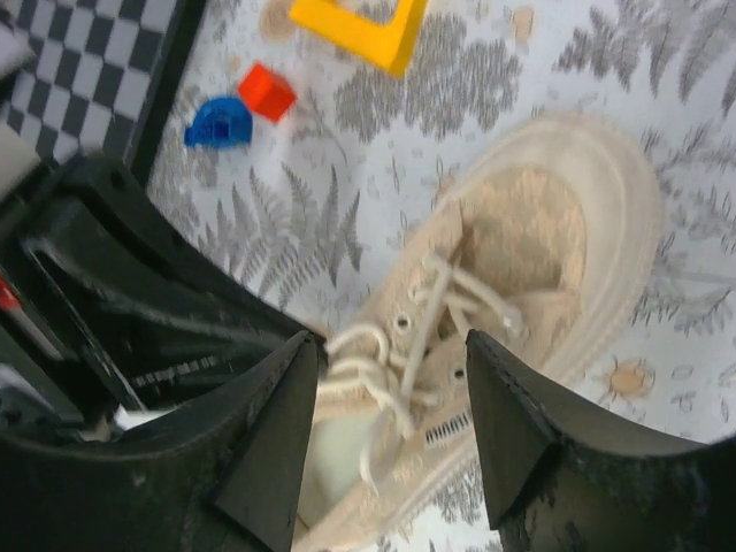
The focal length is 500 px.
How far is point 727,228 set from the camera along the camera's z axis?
0.207 m

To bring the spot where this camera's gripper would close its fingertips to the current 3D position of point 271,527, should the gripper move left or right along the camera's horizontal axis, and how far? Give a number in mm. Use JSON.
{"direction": "left", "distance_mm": 26}

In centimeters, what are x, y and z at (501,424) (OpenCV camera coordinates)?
(2.8, 3.1, 10.1)

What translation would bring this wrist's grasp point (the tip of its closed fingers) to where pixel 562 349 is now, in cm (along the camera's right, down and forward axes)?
(7.3, 1.0, 5.1)

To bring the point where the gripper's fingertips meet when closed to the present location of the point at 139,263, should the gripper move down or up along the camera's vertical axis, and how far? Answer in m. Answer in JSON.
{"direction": "up", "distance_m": 0.024}

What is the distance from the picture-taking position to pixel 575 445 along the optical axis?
64mm

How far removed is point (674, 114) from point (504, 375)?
7.41 inches

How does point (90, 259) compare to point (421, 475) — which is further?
point (421, 475)

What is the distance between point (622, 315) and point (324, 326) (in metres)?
0.175

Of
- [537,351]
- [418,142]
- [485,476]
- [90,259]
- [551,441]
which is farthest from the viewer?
[418,142]

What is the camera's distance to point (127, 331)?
0.659 ft

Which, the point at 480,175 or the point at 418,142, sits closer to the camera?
the point at 480,175

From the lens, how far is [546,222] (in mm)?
207

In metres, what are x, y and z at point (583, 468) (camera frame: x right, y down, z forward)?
(0.025, 0.023, 0.057)

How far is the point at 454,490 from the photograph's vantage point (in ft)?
0.865

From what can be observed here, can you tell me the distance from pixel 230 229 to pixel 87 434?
192mm

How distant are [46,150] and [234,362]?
15.05 inches

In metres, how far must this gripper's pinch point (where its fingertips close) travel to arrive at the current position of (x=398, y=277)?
0.085

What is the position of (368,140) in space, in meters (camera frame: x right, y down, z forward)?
(0.001, -0.084, 0.309)

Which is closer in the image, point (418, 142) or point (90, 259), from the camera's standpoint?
point (90, 259)

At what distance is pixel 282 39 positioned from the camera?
1.164 ft

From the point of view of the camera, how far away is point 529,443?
0.081m

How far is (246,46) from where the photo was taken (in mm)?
374

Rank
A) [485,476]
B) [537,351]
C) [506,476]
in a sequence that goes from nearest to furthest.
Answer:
[506,476] < [485,476] < [537,351]

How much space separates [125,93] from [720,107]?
0.413 m

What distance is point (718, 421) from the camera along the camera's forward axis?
20.4 centimetres

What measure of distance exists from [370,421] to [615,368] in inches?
4.61
